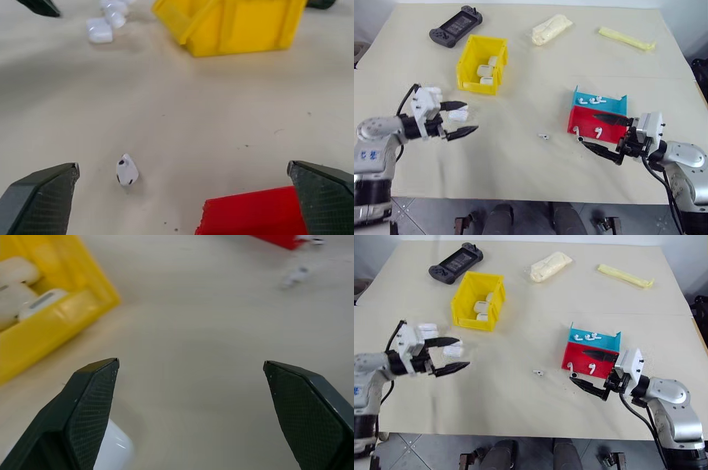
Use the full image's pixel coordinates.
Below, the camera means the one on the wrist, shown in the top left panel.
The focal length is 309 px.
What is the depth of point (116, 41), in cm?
43.5
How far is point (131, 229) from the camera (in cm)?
20.2
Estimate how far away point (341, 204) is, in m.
0.07
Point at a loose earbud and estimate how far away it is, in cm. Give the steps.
Position in the image: (127, 170)
Edges: (119, 159), (132, 183)
Apparent span = sqrt((132 - 119)^2 + (183 - 159)^2) = 27 px
Real span: about 2.1 cm
Depth = focal length * real span / apparent span = 309 * 2.1 / 27 = 24.0 cm
